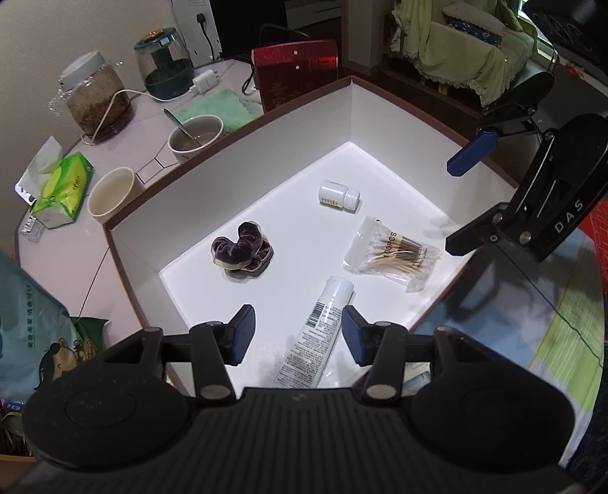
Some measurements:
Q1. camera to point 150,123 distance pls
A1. Its depth is about 0.521 m.

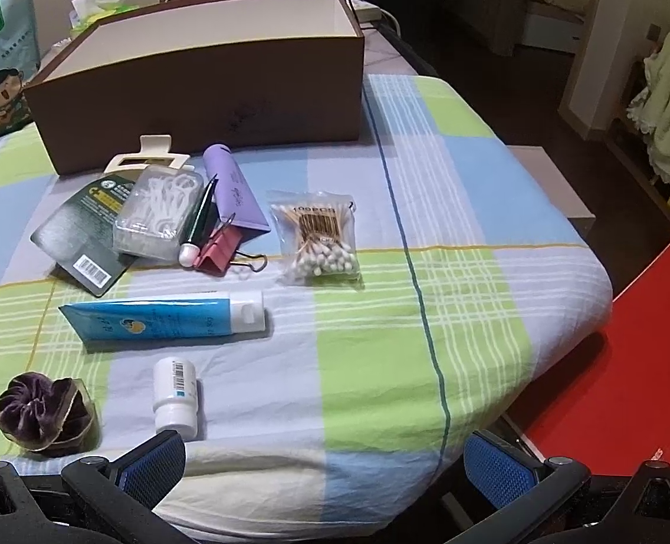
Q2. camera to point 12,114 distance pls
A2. Its depth is about 0.499 m.

